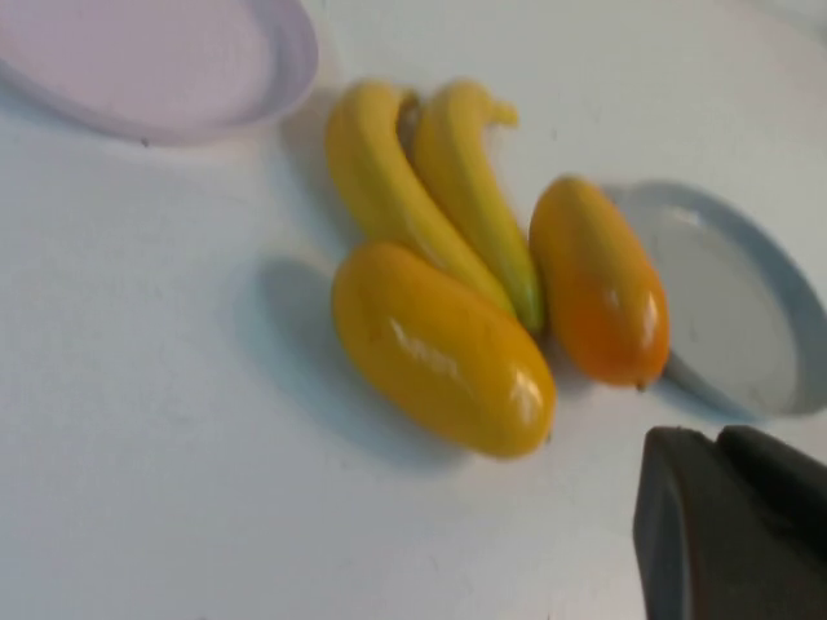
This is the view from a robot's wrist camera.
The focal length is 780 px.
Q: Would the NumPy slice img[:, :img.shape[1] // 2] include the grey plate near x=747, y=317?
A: No
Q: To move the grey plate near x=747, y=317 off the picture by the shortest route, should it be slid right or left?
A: Right
